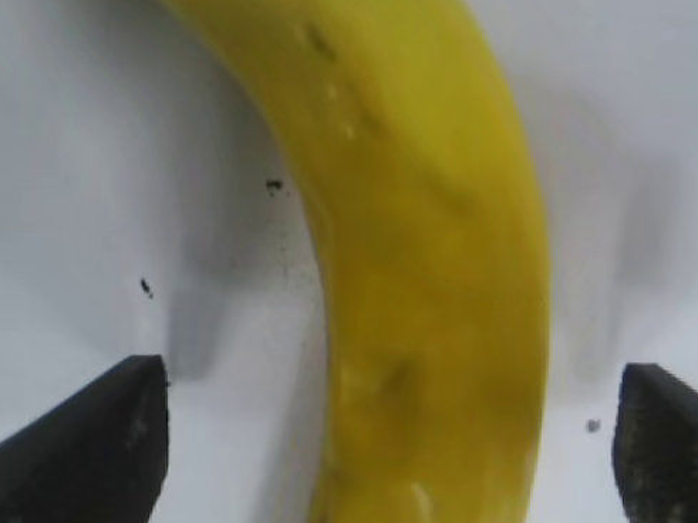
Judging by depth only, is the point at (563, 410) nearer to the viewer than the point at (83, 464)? Nope
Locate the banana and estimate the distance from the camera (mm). (424, 236), 112 mm
